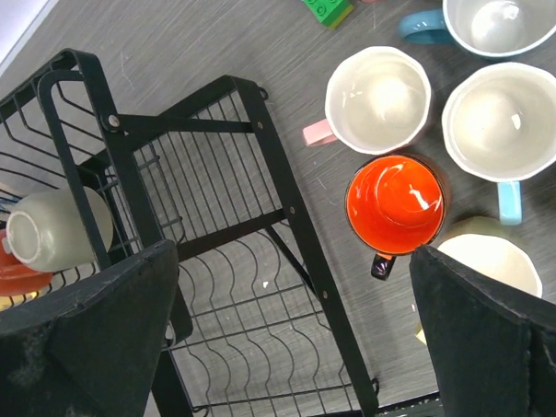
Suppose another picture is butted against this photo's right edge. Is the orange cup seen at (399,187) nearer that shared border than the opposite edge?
yes
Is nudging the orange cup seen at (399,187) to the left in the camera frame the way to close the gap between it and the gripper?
yes
